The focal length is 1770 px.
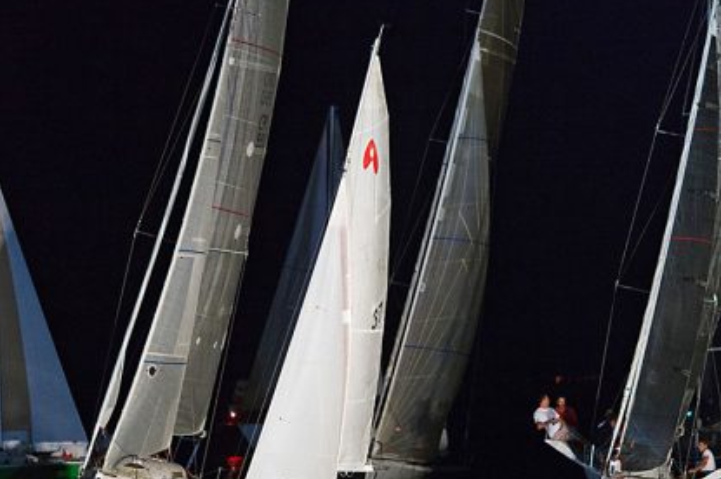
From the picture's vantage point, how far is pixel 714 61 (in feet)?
150

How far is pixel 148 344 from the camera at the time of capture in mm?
43187

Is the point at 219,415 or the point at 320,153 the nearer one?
the point at 320,153

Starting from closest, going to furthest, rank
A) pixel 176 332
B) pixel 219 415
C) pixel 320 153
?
pixel 176 332 < pixel 320 153 < pixel 219 415

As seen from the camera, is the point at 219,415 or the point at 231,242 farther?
the point at 219,415

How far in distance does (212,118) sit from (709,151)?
12.9 meters

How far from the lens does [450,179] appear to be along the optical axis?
50428 millimetres

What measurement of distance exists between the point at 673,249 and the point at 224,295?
38.2 feet

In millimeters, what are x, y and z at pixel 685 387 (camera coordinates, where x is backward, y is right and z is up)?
(-45349, 8346, -3816)

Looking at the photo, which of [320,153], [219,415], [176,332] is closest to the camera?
[176,332]

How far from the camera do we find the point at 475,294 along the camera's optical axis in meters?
50.7

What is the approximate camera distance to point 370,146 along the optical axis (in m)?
38.3

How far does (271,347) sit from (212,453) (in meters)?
8.10

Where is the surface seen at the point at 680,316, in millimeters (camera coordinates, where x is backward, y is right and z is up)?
(-45258, 8190, -1981)

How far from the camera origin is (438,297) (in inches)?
1967

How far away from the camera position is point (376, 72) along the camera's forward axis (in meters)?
38.1

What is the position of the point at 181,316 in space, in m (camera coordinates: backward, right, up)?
(-44.05, -4.47, -1.93)

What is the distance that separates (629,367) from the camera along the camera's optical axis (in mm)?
47164

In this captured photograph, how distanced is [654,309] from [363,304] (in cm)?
939

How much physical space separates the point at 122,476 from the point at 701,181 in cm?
1647

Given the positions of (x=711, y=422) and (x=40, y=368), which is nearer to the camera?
(x=40, y=368)

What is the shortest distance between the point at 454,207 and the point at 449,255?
1404 millimetres

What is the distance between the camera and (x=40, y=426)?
48.6 meters
